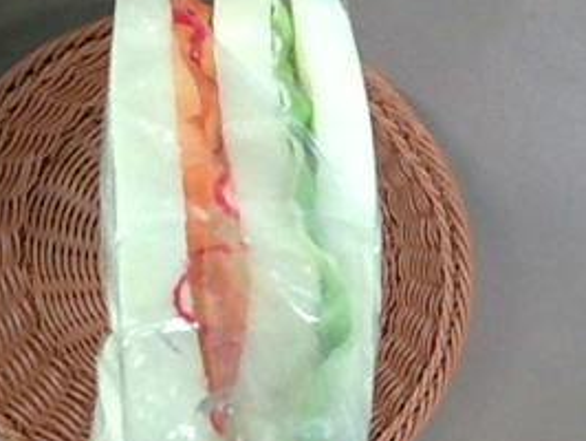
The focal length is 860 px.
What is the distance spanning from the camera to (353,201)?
136 mm

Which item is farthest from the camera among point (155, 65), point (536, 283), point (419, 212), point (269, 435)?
point (536, 283)

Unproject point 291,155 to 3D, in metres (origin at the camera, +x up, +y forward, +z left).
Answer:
(0.010, 0.138, 0.000)

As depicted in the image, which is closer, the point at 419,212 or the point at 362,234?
the point at 362,234

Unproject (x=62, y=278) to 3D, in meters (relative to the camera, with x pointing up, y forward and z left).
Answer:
(-0.034, 0.514, 0.133)

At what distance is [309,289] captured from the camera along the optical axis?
0.424ft

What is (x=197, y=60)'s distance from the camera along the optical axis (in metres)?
0.146

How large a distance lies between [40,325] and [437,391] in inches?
9.32

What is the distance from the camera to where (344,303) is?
0.426 ft

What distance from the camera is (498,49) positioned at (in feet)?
1.571

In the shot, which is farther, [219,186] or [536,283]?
[536,283]

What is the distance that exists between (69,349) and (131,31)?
1.330ft

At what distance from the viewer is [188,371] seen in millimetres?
123

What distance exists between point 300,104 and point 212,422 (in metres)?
0.054

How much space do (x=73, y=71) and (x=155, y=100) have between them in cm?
32.7

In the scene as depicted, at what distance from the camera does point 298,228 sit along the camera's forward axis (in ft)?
0.436

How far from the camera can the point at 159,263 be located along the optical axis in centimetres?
12.8

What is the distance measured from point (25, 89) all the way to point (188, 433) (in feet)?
1.176

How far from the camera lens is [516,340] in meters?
0.521

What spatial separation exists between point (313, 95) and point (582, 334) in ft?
1.387

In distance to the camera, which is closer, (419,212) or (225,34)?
(225,34)

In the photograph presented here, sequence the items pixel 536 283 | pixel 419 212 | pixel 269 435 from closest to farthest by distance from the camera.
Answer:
pixel 269 435
pixel 419 212
pixel 536 283

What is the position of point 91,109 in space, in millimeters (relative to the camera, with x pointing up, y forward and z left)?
(62, 487, 111)
